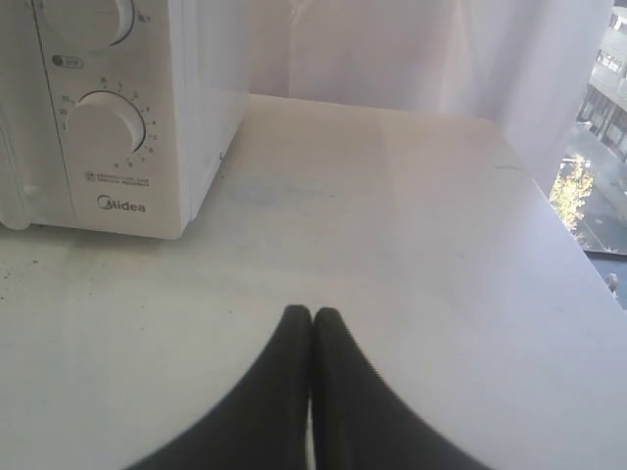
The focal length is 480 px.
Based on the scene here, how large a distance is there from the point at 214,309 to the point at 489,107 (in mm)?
569

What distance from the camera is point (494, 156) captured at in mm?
613

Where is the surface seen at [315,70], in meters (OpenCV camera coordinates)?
(0.006, -0.219, 0.736)

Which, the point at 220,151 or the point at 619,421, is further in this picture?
the point at 220,151

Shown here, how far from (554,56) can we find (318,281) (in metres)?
0.53

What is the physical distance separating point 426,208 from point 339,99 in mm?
326

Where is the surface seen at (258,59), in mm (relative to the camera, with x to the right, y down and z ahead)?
(-82, -235, 735)

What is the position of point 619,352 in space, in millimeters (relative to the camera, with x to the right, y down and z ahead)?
(216, 97, 342)

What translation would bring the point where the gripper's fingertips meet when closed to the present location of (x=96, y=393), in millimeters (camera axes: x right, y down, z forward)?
(-124, 72, 162)

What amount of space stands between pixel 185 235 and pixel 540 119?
22.86 inches

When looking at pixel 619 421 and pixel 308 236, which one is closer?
pixel 619 421

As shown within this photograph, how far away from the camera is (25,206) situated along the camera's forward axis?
1.204ft

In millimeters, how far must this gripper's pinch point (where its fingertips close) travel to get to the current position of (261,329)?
222

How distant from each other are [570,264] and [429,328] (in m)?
0.17

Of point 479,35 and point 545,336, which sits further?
point 479,35

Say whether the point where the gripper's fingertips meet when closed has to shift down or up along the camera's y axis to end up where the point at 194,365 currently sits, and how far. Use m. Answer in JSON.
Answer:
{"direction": "down", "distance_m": 0.063}

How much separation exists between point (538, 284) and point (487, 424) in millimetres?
155

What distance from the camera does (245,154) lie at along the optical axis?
1.847 ft

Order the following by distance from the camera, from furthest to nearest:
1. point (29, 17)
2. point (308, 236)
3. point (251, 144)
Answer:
point (251, 144), point (308, 236), point (29, 17)

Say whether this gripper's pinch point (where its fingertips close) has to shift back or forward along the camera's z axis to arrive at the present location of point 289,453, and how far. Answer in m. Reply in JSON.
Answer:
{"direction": "back", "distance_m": 0.060}

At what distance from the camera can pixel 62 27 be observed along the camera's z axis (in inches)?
11.22

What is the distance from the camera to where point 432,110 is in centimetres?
75.3

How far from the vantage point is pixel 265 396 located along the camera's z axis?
74 mm

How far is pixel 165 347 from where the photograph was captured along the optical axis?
0.31 meters

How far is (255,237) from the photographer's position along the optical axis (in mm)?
425

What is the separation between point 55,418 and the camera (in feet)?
0.88

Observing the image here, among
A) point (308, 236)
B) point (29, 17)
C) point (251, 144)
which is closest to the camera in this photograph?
point (29, 17)
